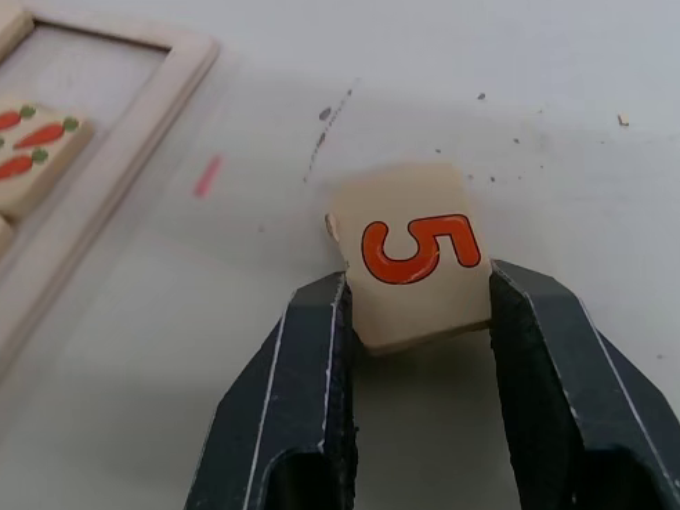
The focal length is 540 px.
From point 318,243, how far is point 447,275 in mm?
28

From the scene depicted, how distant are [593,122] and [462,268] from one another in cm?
6.0

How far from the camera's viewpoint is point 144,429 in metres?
0.09

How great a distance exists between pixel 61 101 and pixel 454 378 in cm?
10.9

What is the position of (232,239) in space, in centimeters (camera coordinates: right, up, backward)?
(-2.2, 0.3, -11.1)

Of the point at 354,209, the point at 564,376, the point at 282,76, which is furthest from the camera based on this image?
the point at 282,76

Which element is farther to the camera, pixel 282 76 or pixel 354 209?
pixel 282 76

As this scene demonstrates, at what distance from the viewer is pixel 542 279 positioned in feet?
0.28

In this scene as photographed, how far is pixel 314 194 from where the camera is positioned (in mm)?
117

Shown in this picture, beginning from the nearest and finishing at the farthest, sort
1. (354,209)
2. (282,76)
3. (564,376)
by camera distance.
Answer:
(564,376)
(354,209)
(282,76)

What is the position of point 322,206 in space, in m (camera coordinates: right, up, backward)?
(-0.004, 0.010, -0.116)

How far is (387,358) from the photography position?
0.323ft

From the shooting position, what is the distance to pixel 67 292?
10.4 centimetres

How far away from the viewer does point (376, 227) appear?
0.10 meters

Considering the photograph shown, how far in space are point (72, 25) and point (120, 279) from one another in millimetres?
78

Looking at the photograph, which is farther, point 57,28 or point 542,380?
point 57,28

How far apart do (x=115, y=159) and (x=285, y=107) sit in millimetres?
40

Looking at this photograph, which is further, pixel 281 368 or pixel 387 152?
pixel 387 152

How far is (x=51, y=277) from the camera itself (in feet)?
0.34

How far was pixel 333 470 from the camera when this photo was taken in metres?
0.06

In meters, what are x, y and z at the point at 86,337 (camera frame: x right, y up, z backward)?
(-0.046, -0.015, -0.100)

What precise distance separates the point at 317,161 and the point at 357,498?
71 millimetres

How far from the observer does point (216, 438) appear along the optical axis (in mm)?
62
